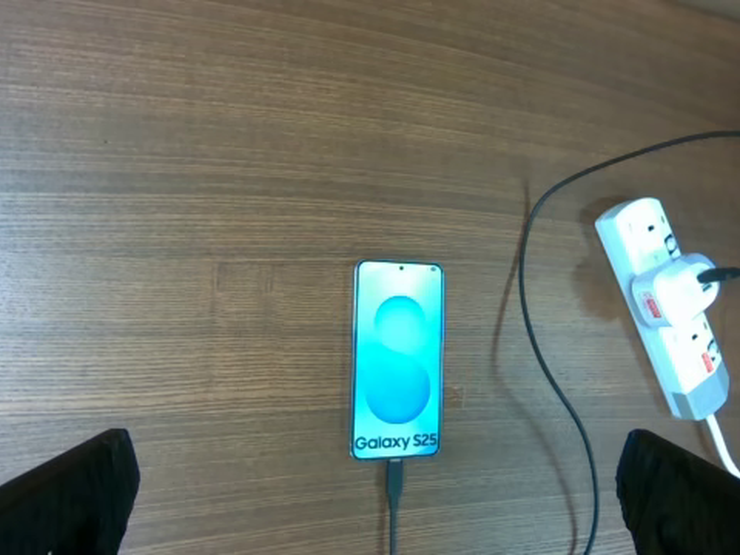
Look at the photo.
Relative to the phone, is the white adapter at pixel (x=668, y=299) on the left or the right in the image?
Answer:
right
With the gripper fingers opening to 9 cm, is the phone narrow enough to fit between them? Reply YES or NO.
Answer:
YES
